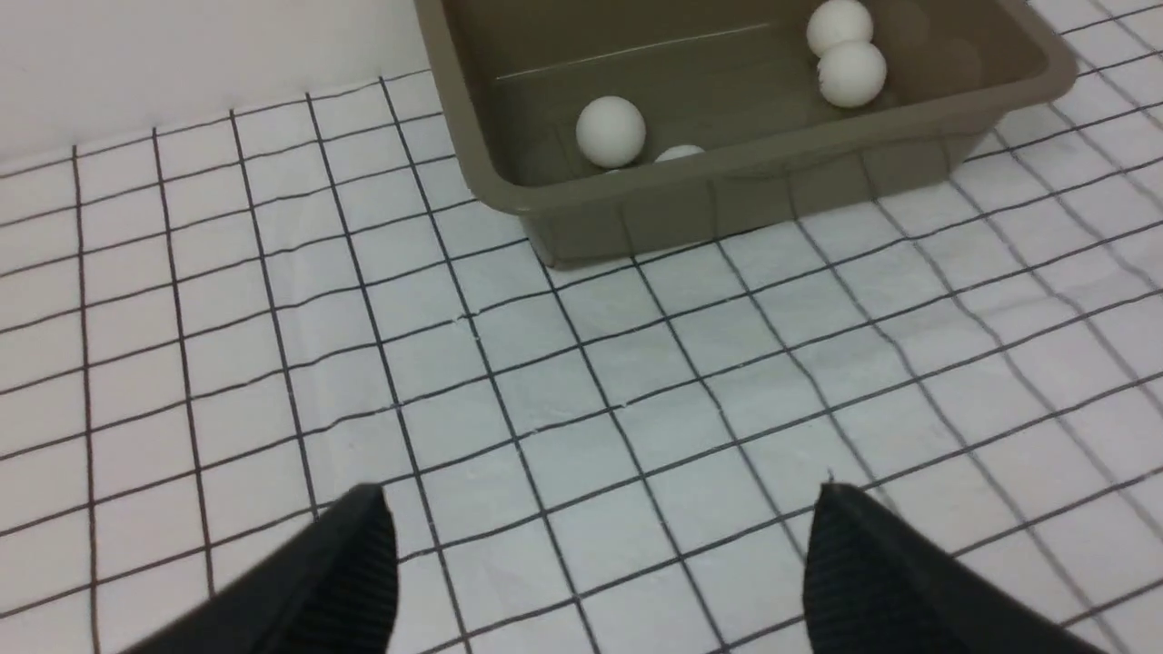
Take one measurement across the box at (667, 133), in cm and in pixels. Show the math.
Real span ≈ 27.1 cm
Endpoints: (451, 133), (985, 133)
Apparent span = 985 - 451 = 534 px
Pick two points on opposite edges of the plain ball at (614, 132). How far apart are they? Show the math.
Real span ≈ 4.0 cm
Endpoints: (575, 132), (645, 132)
Apparent span = 645 - 575 = 70 px
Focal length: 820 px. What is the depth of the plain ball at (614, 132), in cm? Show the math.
Depth = focal length * real span / apparent span = 820 * 4.0 / 70 = 46.9 cm
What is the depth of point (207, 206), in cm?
47.2
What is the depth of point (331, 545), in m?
0.094
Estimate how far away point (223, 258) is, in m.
0.451
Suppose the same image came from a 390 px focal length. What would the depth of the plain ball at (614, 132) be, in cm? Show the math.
Depth = focal length * real span / apparent span = 390 * 4.0 / 70 = 22.3 cm
